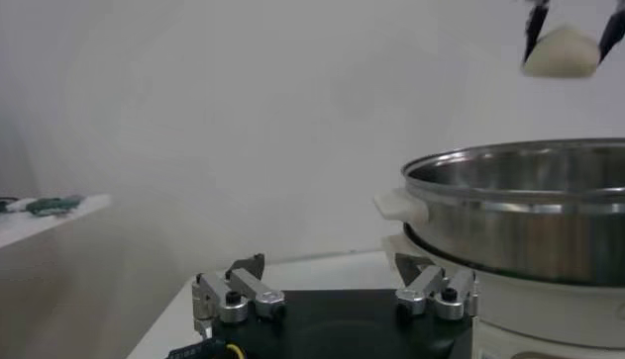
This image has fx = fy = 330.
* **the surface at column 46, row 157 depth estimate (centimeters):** 68.2
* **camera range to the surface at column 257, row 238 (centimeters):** 71.1
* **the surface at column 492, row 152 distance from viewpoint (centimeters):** 47.5
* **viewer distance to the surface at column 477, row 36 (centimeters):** 61.9
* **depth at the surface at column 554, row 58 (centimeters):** 34.8
